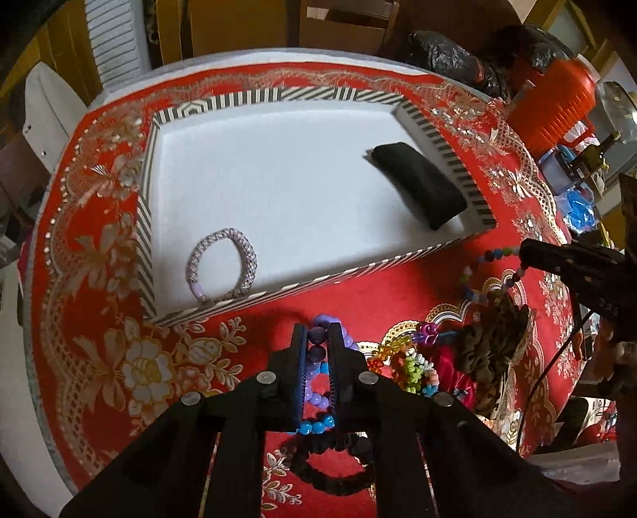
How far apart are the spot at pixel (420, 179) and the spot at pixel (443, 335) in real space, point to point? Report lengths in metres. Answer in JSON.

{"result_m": 0.154}

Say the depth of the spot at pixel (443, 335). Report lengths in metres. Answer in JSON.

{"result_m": 0.186}

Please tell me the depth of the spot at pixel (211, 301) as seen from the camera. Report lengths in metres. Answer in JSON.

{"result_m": 0.167}

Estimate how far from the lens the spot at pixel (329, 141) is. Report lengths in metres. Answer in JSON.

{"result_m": 0.250}

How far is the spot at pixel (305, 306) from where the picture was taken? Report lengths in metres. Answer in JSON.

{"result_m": 0.184}

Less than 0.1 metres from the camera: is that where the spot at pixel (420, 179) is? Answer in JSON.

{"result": false}

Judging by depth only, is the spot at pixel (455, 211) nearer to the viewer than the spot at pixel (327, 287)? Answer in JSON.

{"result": false}

